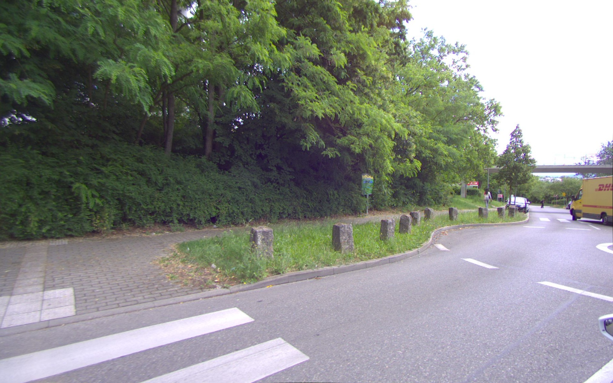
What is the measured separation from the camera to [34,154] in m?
6.54

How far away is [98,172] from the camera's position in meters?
7.49

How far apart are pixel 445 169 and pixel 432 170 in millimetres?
1174

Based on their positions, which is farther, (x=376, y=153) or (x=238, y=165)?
(x=238, y=165)

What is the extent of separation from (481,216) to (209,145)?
13056 millimetres

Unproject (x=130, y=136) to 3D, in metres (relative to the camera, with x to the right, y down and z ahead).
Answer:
(-5.58, -1.72, 9.85)

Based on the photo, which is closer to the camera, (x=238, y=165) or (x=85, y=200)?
(x=85, y=200)

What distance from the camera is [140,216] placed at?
807 centimetres

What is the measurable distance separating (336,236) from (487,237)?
6557mm

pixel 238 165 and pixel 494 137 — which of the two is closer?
pixel 238 165

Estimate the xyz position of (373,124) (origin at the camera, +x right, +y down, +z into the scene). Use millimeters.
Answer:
(2087, -2143, 10152)

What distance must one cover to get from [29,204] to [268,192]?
623 cm

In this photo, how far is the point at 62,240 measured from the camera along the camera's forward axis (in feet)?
21.2

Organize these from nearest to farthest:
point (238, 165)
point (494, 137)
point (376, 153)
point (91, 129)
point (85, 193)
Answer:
point (85, 193)
point (91, 129)
point (376, 153)
point (238, 165)
point (494, 137)

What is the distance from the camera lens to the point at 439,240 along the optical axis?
945cm

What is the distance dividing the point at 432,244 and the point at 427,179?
14.9m

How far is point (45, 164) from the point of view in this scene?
6500 millimetres

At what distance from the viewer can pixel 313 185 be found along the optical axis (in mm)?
12459

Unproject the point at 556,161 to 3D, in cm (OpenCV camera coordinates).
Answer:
(3000, -369, 3799)

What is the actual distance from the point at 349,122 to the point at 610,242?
353 inches

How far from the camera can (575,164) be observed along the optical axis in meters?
37.3

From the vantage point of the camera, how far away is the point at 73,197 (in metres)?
6.92

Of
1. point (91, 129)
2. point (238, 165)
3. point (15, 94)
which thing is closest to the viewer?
point (15, 94)
